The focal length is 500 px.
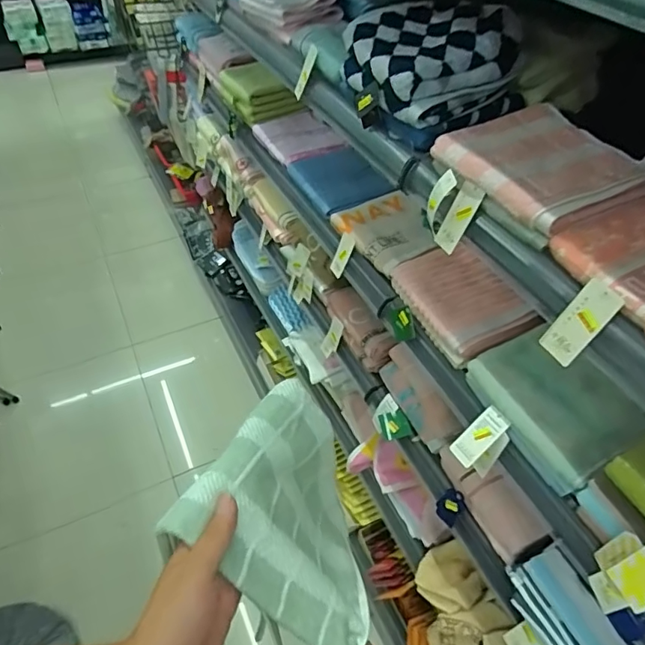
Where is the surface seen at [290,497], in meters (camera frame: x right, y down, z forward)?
(-0.027, 0.148, 0.423)

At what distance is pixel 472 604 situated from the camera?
0.947 meters

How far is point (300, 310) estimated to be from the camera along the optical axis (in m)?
1.443

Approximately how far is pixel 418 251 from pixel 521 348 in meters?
0.240

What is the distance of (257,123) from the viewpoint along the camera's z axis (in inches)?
45.06

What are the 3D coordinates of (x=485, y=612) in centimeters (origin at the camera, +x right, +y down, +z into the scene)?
(30.2, 53.9, 93.2)

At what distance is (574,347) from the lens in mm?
451

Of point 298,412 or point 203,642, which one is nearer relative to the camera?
point 203,642

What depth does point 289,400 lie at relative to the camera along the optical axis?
445 mm

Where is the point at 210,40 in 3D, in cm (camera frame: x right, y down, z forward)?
(-30.4, -76.4, 132.6)

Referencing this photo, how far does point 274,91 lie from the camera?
1096 mm

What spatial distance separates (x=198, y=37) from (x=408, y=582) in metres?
1.482

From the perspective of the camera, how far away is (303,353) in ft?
4.317

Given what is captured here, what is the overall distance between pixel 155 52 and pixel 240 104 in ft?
2.588

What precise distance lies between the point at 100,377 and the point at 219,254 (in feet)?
2.262

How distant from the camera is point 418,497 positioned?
1081 mm

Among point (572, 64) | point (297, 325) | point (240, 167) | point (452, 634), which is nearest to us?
point (572, 64)

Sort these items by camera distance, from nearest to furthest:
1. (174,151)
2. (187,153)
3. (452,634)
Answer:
(452,634) → (187,153) → (174,151)

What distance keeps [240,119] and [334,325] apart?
0.551 meters

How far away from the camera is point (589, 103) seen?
695mm

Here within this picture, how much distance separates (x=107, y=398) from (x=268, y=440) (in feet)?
5.766

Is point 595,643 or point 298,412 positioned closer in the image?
point 298,412

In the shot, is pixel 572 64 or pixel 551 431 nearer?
pixel 551 431
